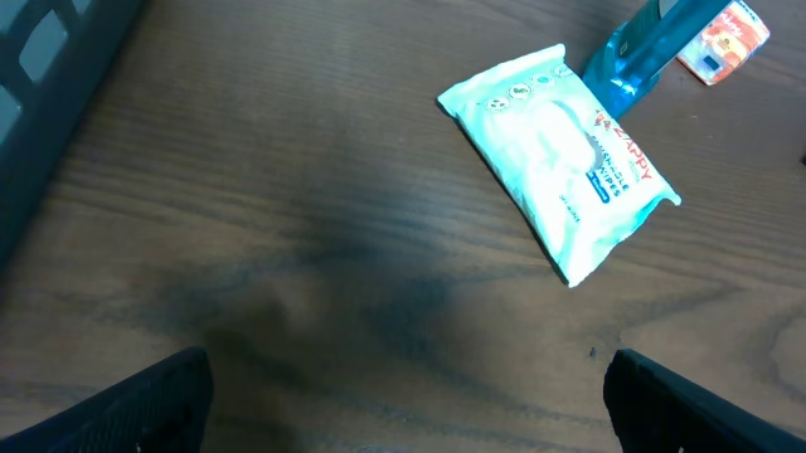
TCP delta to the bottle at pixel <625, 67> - 13.3 cm right / 5.1 cm up / 19.2 cm forward
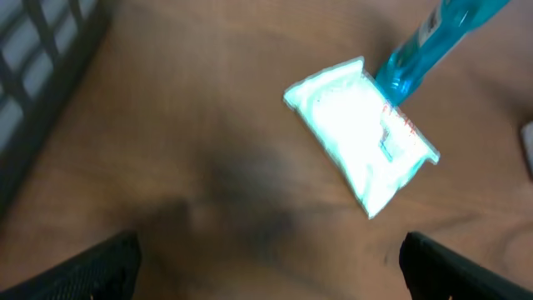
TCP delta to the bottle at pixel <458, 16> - 14.1 cm right / 7.4 cm up / 15.2 cm forward
